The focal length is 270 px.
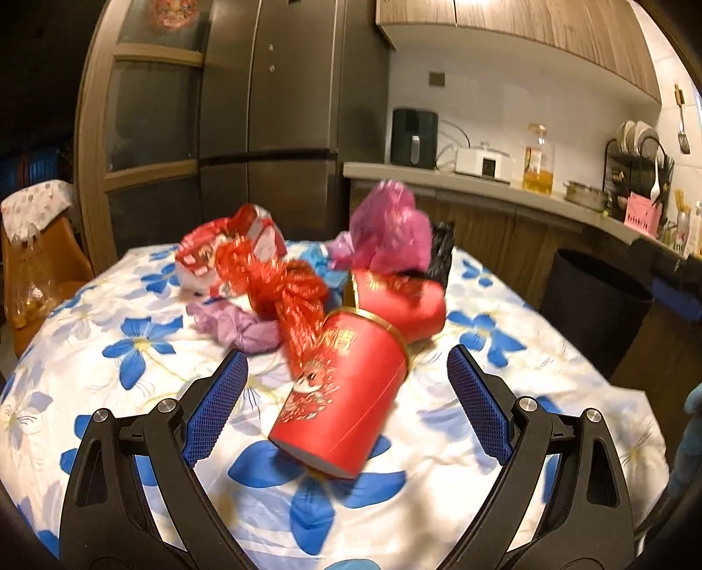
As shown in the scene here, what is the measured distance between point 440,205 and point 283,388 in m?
0.85

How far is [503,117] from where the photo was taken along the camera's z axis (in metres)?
1.04

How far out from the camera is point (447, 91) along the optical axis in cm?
110.5

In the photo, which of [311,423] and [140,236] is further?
[140,236]

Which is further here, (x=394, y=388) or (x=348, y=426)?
(x=394, y=388)

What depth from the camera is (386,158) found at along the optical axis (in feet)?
4.45

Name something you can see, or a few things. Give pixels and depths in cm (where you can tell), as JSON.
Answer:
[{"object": "red-white wrapper", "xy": [200, 254], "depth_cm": 29.9}, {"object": "flowered tablecloth", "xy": [131, 359], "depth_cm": 17.6}, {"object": "black bag", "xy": [441, 250], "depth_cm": 28.9}, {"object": "bin", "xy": [592, 302]}, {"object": "purple wad", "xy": [237, 324], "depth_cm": 20.6}, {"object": "pink bag", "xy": [390, 228], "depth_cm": 22.1}]

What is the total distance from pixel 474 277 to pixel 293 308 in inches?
13.83

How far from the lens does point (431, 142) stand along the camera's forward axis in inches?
42.65

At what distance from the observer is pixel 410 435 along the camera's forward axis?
0.16 m

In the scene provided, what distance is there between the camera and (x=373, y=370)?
13.5 centimetres

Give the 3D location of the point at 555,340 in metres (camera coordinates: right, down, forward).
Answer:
(0.273, 0.080, 0.266)

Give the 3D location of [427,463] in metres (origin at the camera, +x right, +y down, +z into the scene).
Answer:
(0.052, 0.121, 0.139)

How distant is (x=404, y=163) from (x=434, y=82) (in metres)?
0.59

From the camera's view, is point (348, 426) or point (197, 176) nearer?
point (348, 426)

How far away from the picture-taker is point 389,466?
13.8 centimetres

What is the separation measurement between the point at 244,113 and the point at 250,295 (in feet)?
3.21

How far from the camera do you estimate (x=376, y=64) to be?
966mm
